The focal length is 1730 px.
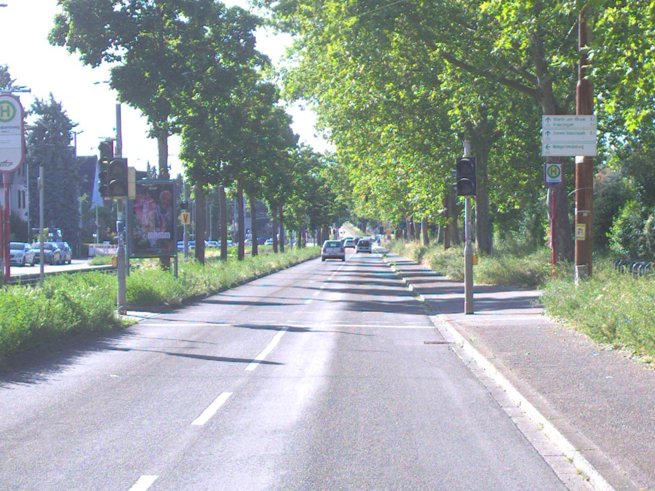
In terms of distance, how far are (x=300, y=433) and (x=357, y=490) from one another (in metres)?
2.96

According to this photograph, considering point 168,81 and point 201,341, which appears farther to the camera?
point 168,81

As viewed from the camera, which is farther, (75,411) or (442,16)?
(442,16)

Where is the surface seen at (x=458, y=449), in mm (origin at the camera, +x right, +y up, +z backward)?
(953, -1476, -12575)

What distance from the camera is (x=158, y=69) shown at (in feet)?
154

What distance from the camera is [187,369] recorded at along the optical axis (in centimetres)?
1961

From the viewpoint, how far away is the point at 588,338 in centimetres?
2283

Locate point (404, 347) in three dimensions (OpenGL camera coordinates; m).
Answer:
(1.04, -1.37, -23.40)

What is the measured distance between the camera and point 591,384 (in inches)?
643

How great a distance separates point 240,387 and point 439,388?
6.53 feet

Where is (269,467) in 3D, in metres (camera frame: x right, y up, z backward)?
(-0.39, -1.47, -11.57)

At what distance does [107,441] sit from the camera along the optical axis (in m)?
12.9

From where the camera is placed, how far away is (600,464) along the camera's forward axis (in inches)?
435

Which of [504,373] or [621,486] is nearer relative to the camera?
[621,486]

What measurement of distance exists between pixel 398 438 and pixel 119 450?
2109 millimetres

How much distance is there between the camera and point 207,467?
1151 centimetres

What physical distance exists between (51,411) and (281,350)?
25.4 ft

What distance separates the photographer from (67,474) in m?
11.2

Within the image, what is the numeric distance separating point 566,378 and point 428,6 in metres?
26.7

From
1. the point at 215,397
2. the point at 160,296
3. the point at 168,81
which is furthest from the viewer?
the point at 168,81

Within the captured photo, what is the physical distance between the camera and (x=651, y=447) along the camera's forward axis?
11711mm

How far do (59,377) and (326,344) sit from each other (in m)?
5.94

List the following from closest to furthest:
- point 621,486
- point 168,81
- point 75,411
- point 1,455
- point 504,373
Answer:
point 621,486 < point 1,455 < point 75,411 < point 504,373 < point 168,81
